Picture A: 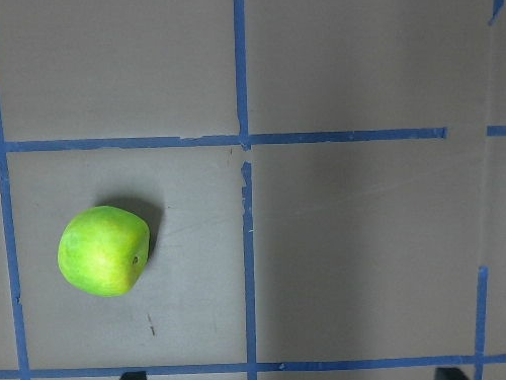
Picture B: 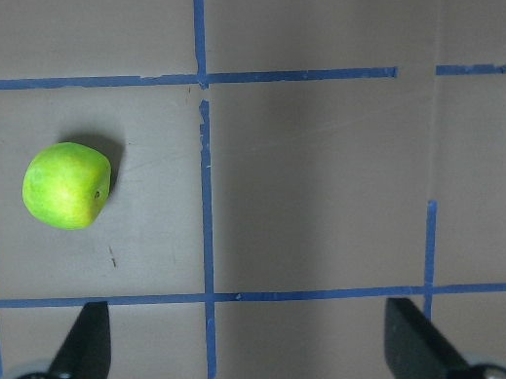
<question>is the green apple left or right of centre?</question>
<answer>left</answer>
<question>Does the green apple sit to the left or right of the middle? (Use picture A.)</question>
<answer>left</answer>
